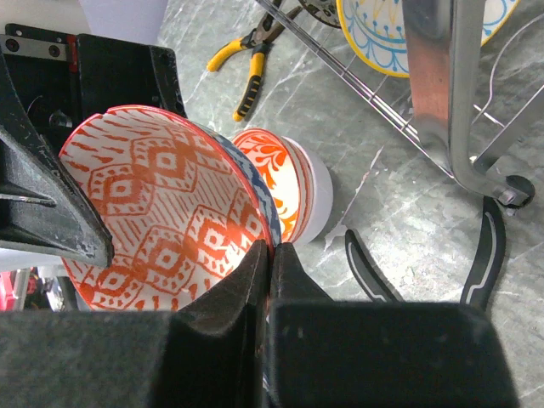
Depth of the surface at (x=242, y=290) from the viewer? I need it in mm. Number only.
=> 92
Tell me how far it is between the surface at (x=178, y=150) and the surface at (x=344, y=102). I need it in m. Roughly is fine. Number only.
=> 0.23
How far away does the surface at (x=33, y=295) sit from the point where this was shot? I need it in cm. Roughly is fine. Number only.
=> 124
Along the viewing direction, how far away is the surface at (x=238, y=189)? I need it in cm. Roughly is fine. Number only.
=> 17
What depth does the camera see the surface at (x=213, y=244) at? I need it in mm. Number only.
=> 186
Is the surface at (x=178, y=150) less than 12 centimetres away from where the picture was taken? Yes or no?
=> no
